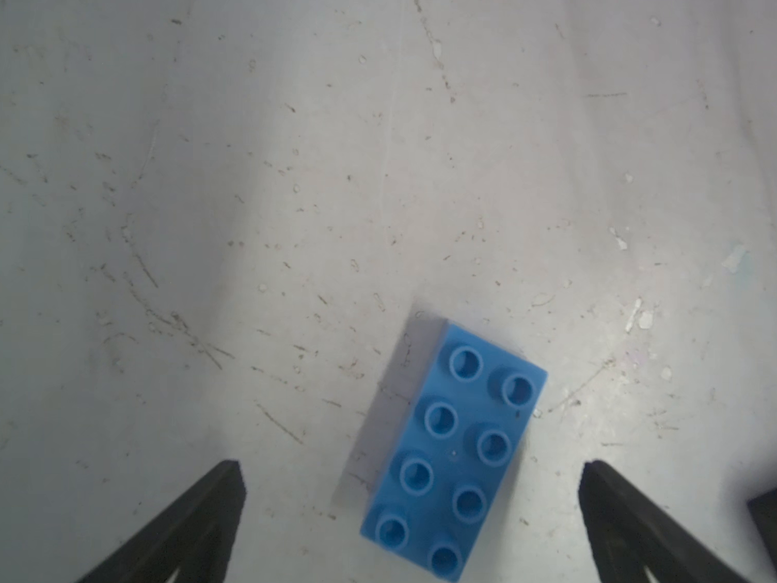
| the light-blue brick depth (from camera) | 4 inches |
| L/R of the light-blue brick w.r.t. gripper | Right |
